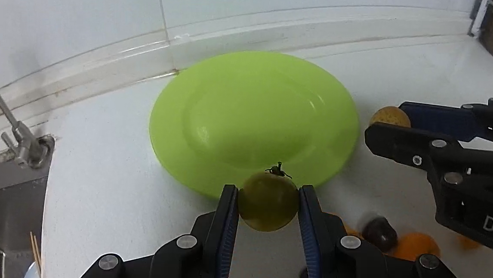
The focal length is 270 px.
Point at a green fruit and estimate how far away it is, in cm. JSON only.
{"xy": [267, 199], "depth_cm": 11.0}
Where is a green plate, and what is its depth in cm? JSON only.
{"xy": [233, 115], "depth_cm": 28.7}
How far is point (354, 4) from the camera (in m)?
0.391
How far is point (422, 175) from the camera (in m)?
0.242
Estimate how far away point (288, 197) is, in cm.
11.3
